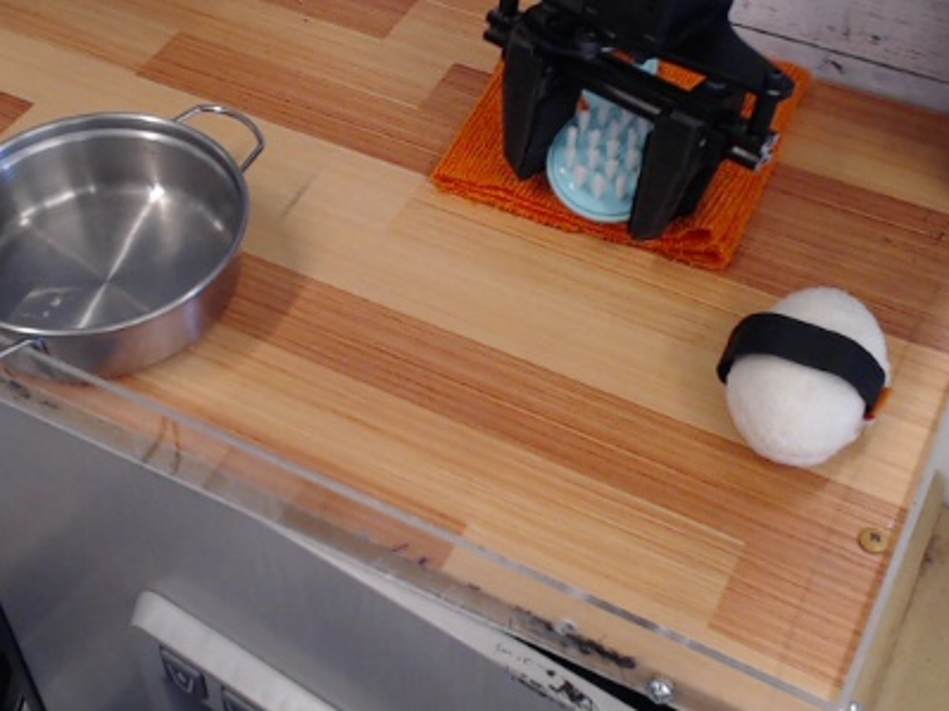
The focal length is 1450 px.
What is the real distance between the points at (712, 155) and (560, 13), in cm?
6.7
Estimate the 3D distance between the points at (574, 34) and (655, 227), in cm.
6.7
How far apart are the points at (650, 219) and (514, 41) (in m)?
0.07
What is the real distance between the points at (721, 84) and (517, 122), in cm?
7.4
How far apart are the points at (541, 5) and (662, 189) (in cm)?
7.1
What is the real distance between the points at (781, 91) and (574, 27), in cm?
7.9
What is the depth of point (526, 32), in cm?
45.1
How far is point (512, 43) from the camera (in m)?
0.45
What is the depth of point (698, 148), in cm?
42.5
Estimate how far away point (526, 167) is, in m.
0.48
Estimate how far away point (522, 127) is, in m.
0.47
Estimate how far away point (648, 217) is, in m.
0.45
